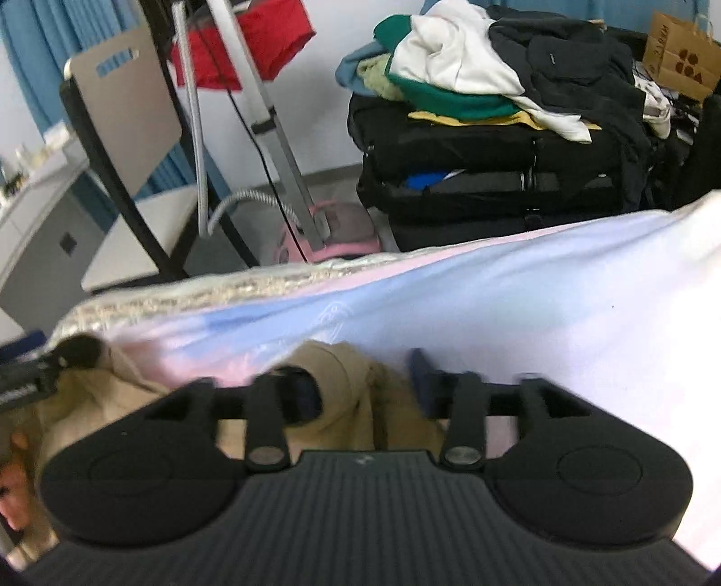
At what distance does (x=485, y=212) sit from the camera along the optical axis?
2.350ft

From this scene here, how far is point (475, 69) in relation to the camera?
48.2 cm

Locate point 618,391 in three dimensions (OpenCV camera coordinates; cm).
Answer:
(12.5, 5.6, 12.6)

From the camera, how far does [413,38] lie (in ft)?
1.75

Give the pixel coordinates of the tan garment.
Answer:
(340, 374)

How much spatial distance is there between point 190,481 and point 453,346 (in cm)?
13.8

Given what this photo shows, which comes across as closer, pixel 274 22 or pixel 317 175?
pixel 274 22

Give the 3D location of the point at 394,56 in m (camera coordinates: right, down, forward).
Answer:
(0.053, -0.451, 0.563)

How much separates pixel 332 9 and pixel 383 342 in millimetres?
1160

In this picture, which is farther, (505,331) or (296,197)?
(296,197)

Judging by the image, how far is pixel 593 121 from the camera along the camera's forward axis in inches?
18.99

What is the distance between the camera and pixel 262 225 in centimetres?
128.8

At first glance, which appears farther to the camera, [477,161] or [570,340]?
[477,161]

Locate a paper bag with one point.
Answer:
(681, 54)

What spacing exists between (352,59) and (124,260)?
0.85m

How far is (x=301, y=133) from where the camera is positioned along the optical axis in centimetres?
119.7

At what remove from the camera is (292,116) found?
1141 millimetres

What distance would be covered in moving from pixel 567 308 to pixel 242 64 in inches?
25.48

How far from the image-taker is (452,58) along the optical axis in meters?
0.49
